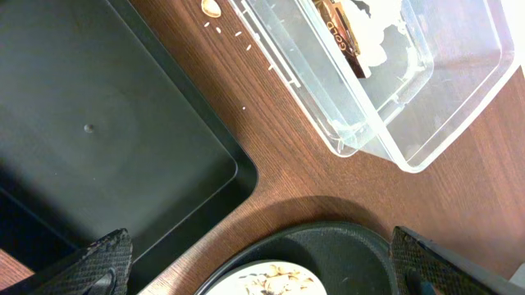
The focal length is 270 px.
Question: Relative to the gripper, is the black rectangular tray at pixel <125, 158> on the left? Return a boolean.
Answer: true

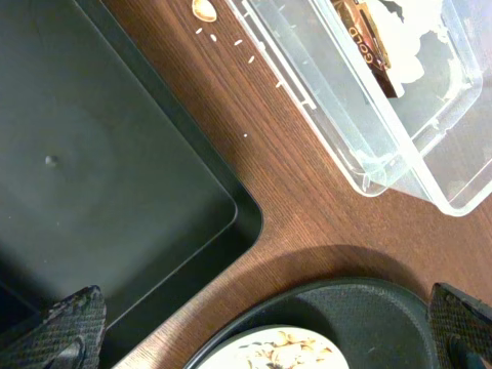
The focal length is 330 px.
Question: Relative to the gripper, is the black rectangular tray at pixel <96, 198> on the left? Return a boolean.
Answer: true

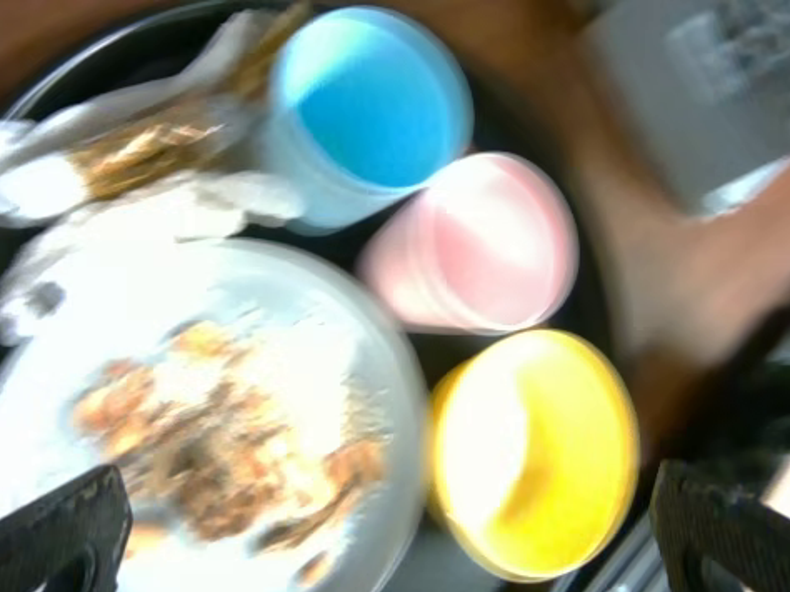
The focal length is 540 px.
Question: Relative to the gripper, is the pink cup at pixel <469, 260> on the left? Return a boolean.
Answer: false

